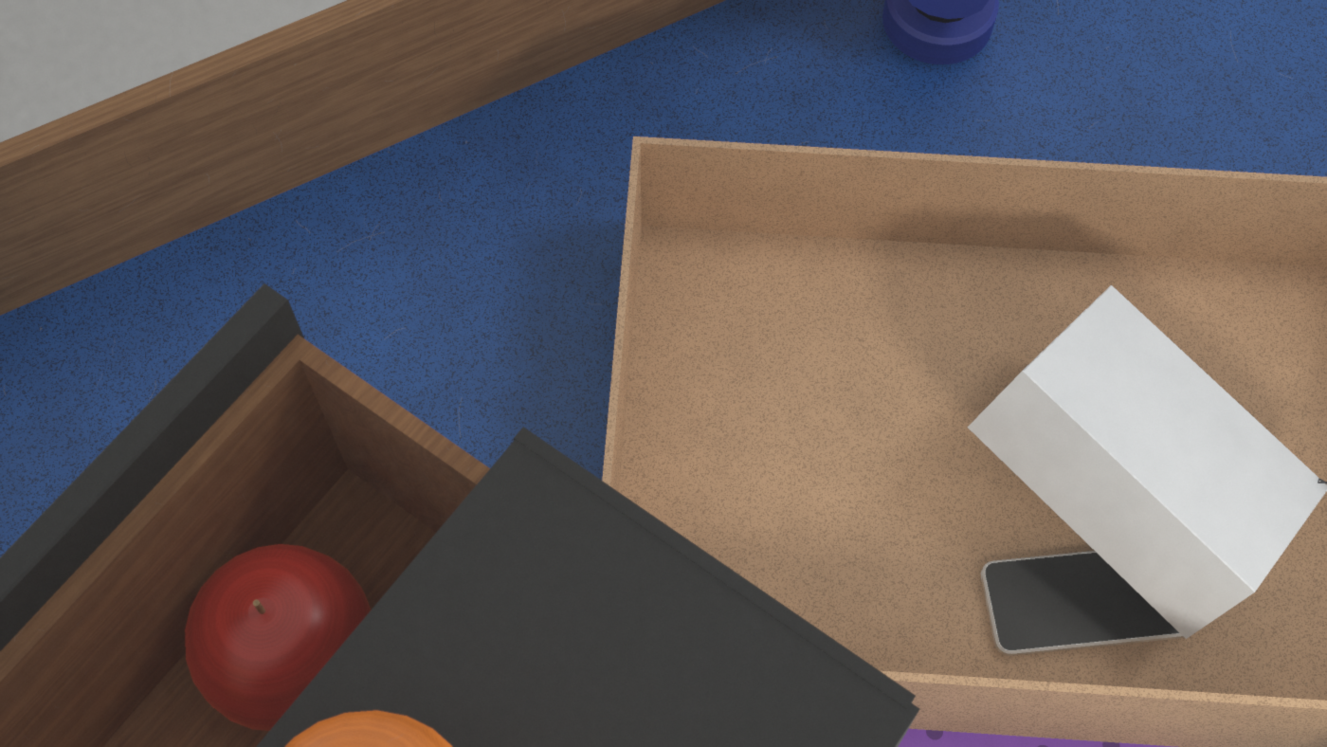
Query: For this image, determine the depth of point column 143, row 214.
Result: Around 1243 millimeters
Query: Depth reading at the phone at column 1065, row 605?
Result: Around 1145 millimeters
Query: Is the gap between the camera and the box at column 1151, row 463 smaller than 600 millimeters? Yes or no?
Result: No
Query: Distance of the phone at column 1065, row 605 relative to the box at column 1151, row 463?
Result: Around 136 millimeters
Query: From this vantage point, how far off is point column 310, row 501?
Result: Around 702 millimeters
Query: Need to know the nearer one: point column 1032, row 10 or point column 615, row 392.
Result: Point column 615, row 392
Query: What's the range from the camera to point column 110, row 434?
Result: Around 1212 millimeters
